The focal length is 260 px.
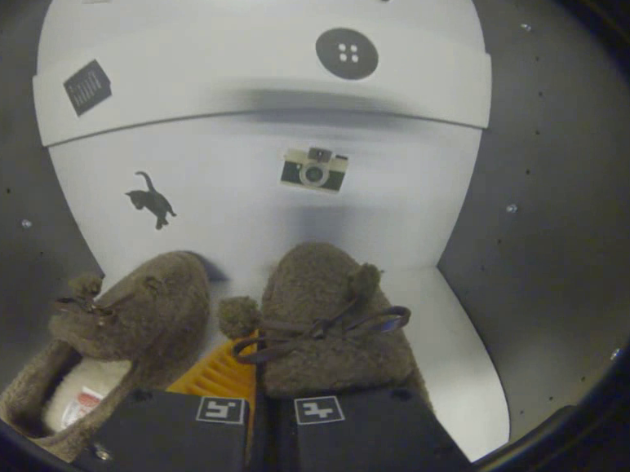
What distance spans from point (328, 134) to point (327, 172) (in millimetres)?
30

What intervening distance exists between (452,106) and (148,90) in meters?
0.21

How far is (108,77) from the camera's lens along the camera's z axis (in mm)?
96

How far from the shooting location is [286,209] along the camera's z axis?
18.3 cm

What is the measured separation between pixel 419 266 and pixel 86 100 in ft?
1.07

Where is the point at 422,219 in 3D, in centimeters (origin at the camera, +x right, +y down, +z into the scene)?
(9.1, -1.4, 20.8)

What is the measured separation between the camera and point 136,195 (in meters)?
0.16

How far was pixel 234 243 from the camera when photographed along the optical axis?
0.20 m

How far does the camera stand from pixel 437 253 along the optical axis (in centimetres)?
23.9

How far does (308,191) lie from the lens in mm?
176

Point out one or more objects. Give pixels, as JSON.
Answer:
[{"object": "small tag", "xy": [80, 407]}]

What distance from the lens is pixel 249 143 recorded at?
0.15m

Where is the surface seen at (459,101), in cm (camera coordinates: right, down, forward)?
(11.3, -10.9, 14.6)

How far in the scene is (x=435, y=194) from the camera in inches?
7.64

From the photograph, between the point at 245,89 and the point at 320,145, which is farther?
the point at 320,145

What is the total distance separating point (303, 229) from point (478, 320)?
0.18 meters

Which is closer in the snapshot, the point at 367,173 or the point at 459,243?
the point at 367,173
